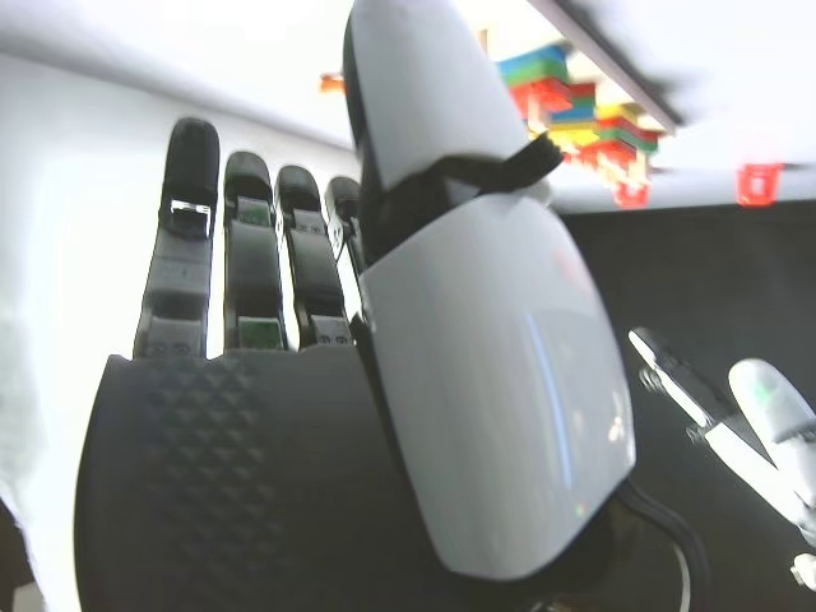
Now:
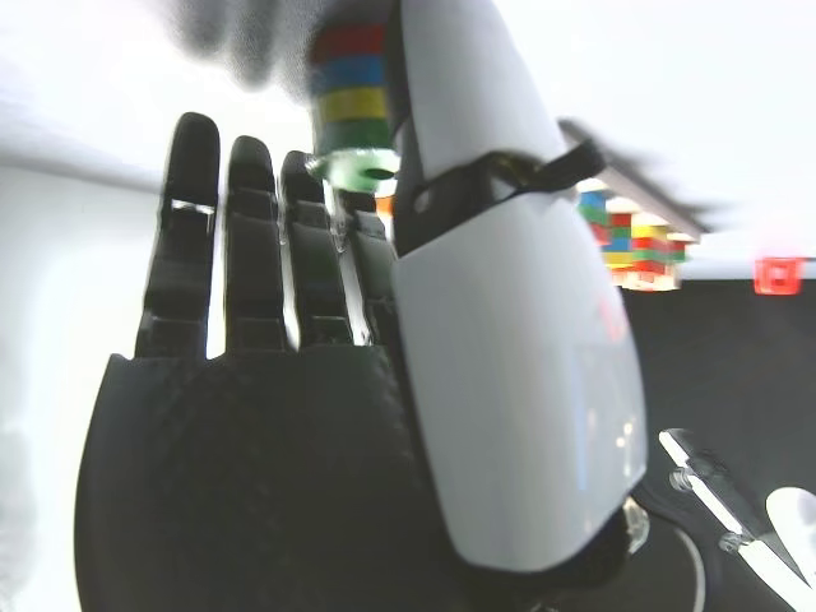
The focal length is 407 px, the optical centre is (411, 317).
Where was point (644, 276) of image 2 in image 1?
[616, 159]
